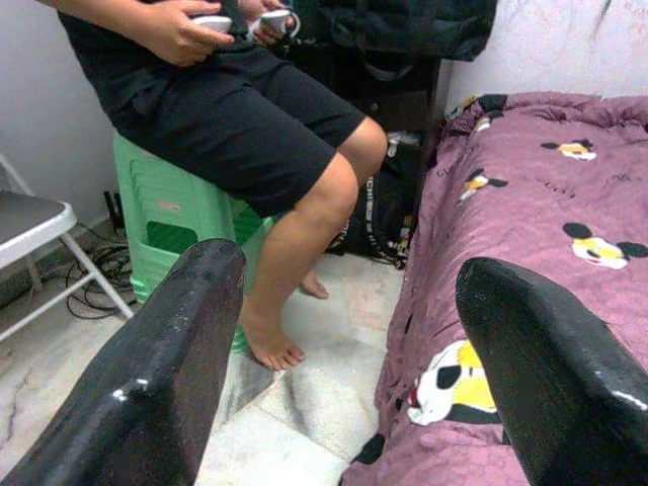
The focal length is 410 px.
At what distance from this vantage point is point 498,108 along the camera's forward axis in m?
1.281

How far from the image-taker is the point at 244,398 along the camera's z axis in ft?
3.181

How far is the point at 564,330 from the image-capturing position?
0.217ft

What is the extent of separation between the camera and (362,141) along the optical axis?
2.834 ft

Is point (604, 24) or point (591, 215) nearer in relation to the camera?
point (591, 215)

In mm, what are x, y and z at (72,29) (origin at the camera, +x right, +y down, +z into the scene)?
(-426, -360, 690)

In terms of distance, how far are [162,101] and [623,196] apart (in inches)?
37.02

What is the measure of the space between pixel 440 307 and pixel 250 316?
436mm

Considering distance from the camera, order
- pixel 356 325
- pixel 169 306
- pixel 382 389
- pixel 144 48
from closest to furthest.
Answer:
pixel 169 306 < pixel 144 48 < pixel 382 389 < pixel 356 325

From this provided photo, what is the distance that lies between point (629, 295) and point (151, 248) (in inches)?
37.82

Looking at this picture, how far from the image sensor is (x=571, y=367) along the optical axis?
61 millimetres

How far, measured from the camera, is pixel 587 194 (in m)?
0.877

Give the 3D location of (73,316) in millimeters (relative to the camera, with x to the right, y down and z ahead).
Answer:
(-715, 207, 1164)

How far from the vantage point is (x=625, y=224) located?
30.68 inches

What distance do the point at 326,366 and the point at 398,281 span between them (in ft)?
1.236

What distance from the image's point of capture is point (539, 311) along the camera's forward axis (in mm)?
71

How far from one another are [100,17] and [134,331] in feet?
2.422

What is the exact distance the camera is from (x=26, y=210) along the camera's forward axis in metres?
0.937

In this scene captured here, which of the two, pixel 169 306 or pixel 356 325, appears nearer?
pixel 169 306

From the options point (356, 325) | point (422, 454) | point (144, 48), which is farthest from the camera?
point (356, 325)

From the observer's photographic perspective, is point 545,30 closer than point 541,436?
No

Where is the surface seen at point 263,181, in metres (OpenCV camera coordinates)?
(-0.112, -0.111, 0.744)

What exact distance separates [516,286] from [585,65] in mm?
1480
